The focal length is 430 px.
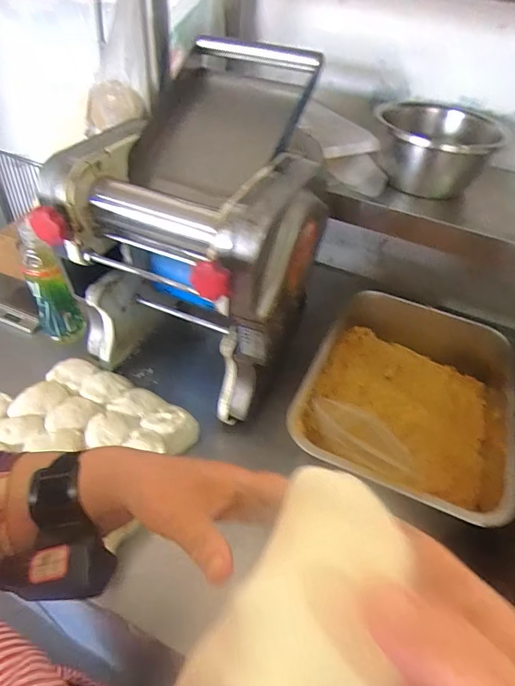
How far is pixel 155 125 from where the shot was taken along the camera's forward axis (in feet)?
1.927

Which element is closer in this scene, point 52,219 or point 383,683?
point 383,683

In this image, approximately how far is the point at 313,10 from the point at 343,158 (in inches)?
10.40

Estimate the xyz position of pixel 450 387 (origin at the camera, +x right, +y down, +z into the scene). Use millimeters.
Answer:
(297, 69, 666)

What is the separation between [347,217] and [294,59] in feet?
0.746

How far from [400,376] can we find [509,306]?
1.312ft

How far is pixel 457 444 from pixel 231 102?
606 millimetres

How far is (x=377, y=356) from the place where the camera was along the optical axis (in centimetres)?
68.9

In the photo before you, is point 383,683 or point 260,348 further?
point 260,348

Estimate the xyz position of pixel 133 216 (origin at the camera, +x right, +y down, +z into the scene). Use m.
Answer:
(-0.148, -0.151, 0.519)

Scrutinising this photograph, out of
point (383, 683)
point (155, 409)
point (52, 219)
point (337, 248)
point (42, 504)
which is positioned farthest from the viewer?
point (337, 248)

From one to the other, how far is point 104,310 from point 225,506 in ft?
1.454

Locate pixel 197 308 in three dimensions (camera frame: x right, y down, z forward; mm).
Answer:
(-99, -56, 715)

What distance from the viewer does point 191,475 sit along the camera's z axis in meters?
0.289

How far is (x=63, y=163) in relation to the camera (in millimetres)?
505

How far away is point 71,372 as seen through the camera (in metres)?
0.655

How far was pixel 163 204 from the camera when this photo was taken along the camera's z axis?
50.4 cm

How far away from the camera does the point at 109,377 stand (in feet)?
2.198

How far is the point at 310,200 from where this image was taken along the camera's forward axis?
501 mm

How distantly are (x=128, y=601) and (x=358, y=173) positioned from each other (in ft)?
2.255

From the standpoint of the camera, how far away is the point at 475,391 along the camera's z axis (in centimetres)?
66.1

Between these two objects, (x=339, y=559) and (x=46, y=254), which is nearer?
(x=339, y=559)

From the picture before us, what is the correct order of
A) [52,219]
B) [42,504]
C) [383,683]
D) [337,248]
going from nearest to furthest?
[383,683], [42,504], [52,219], [337,248]
